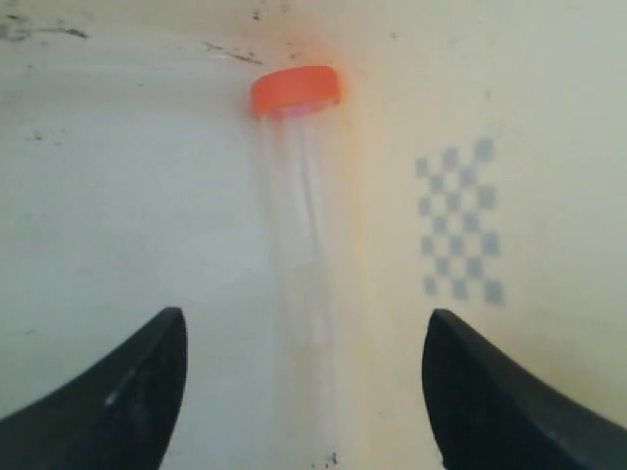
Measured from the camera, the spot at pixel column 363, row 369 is 204 millimetres away.
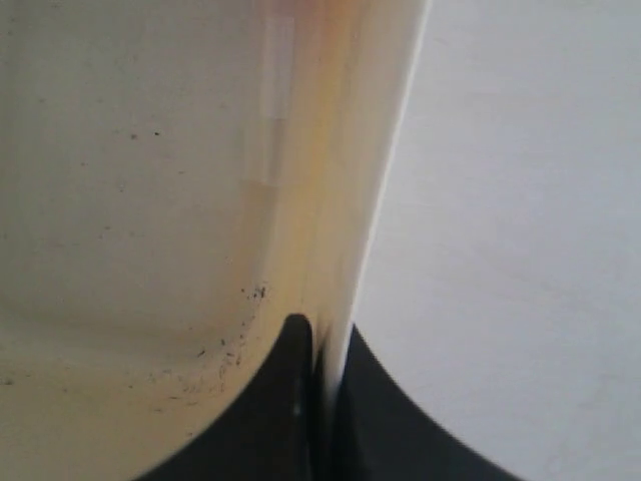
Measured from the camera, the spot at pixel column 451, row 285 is 228 millimetres away.
